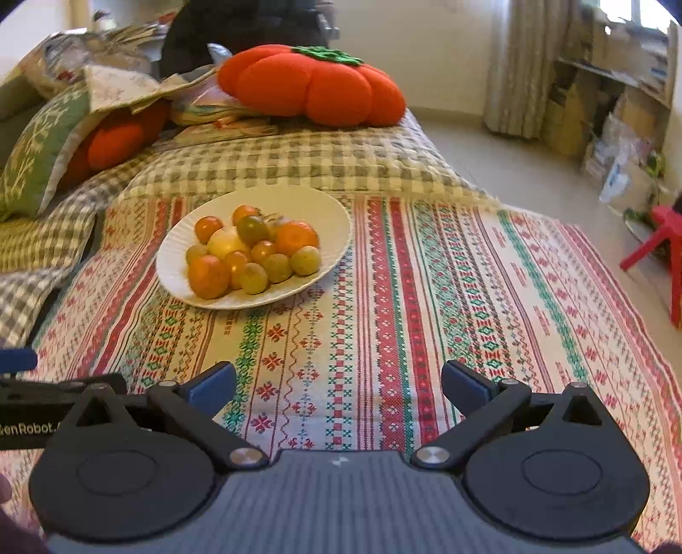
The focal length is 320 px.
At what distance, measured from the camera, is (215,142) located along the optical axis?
483mm

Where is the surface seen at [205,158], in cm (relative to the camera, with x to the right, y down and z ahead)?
(-20.4, -20.0, 42.4)

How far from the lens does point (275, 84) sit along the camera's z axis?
434 mm

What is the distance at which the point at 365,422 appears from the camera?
8.61 inches

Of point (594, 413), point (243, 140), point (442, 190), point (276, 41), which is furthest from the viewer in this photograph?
point (276, 41)

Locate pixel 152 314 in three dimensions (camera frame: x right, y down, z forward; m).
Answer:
(-0.198, 0.026, 0.295)

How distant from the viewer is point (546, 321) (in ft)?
0.86

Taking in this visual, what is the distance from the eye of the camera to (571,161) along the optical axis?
5.620 ft

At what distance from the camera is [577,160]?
1.72m

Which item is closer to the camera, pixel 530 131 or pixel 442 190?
pixel 442 190

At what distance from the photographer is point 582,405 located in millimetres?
71

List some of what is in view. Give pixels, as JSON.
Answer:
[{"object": "red stool", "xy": [661, 239]}]

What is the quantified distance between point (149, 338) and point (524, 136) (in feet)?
8.90

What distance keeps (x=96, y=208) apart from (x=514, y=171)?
1.89 meters

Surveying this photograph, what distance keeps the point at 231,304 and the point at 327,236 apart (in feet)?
0.42

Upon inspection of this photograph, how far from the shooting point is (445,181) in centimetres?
40.9

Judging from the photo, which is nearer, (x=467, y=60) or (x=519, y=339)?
(x=519, y=339)

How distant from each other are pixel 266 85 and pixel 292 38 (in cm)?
70.5
